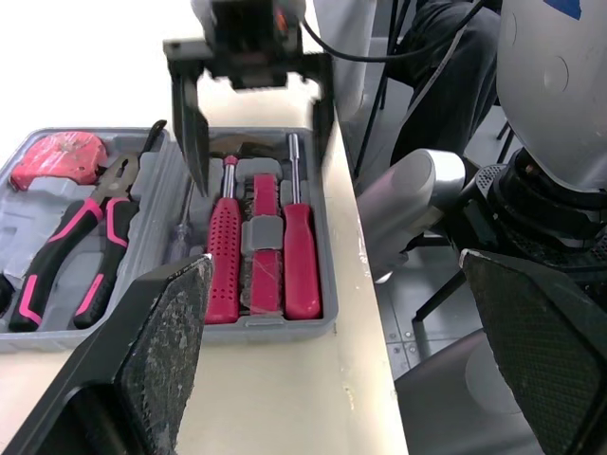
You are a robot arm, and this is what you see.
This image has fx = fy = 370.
the red-handled screwdrivers at <302, 263> observed depth ... 0.227 m
the point at <375, 246> camera depth ... 0.475 m
the point at <119, 176> distance from lens ... 0.280 m
